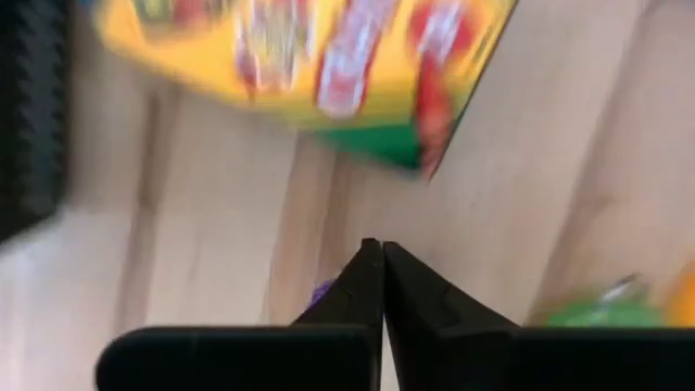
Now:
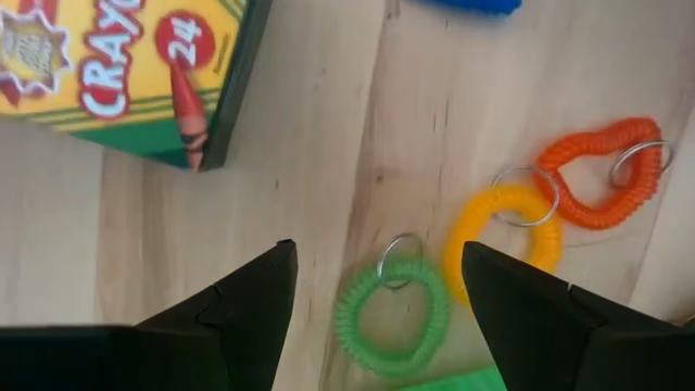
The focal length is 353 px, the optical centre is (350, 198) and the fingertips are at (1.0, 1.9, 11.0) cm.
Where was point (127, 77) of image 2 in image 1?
[369, 68]
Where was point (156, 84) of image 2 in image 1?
[400, 76]
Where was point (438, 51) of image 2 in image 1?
out of view
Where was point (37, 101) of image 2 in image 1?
[272, 91]
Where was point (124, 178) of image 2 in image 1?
[314, 171]
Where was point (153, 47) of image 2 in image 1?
[405, 34]
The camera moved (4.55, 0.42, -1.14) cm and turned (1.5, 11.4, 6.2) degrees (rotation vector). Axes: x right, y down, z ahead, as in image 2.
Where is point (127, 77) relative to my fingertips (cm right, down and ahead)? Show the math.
Same point in image 1: (369, 68)
Lens distortion: small
Corrected for the turn = (369, 68) rotated by (-1.5, -11.4, -6.2) degrees = (285, 79)
Shift in x = 285 - 127 = 158 px
Pixels from centre = 285 - 350 = -65 px
Depth = (focal length * move right - pixels from centre * move ahead) / shift = (353 * 4.55 - (-65) * (-1.14)) / 158 = (1606.15 - 74.1) / 158 = 1532.05 / 158 = 9.7 cm
Right of the camera = (x - centre x) * depth / focal length = (127 - 350) * 9.7 / 353 = -6.1 cm
Down from the camera = (y - centre y) * depth / focal length = (77 - 198) * 9.7 / 353 = -3.3 cm
Offset = (right, down, depth) - fingertips = (-6.1, -3.3, 9.7) - (1.0, 1.9, 11.0) = (-7.1, -5.2, -1.3) cm
Between the fingers? no
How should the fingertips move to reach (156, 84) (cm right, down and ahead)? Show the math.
Same point in image 1: (400, 76)
Lens distortion: small
Corrected for the turn = (400, 76) rotated by (-1.5, -11.4, -6.2) degrees = (317, 86)
Shift in x = 317 - 156 = 161 px
Pixels from centre = 317 - 350 = -33 px
Depth = (focal length * move right - pixels from centre * move ahead) / shift = (353 * 4.55 - (-33) * (-1.14)) / 161 = (1606.15 - 37.62) / 161 = 1568.53 / 161 = 9.7 cm
Right of the camera = (x - centre x) * depth / focal length = (156 - 350) * 9.7 / 353 = -5.3 cm
Down from the camera = (y - centre y) * depth / focal length = (84 - 198) * 9.7 / 353 = -3.1 cm
Offset = (right, down, depth) - fingertips = (-5.3, -3.1, 9.7) - (1.0, 1.9, 11.0) = (-6.3, -5.0, -1.3) cm
Between the fingers? no
